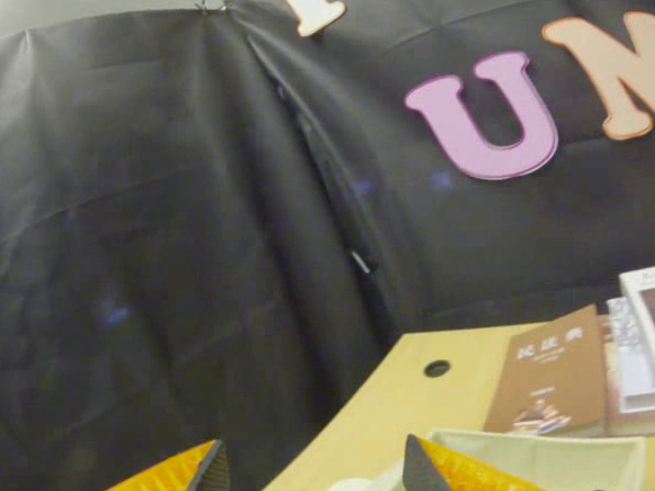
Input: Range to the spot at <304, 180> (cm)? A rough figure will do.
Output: 91cm
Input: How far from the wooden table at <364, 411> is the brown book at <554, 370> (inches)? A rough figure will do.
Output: 15in
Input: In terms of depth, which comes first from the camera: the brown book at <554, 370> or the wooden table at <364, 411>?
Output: the brown book
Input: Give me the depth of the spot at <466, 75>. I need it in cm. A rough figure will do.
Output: 69cm
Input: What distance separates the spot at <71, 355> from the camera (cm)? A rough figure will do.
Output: 53cm
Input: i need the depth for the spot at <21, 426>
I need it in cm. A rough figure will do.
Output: 40cm
